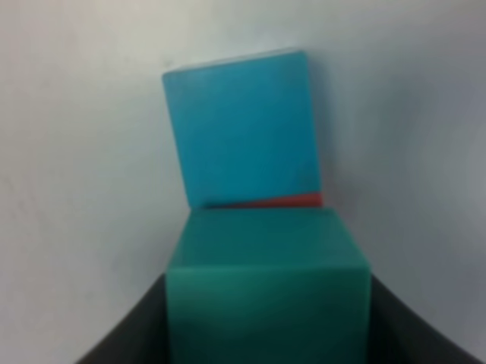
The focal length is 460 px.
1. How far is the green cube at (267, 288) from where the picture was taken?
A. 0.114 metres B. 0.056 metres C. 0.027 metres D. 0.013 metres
A
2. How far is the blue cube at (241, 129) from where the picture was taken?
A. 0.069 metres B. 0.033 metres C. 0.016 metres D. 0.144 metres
D
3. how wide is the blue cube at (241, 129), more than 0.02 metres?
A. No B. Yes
B
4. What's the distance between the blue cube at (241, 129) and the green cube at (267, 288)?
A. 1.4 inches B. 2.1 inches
B
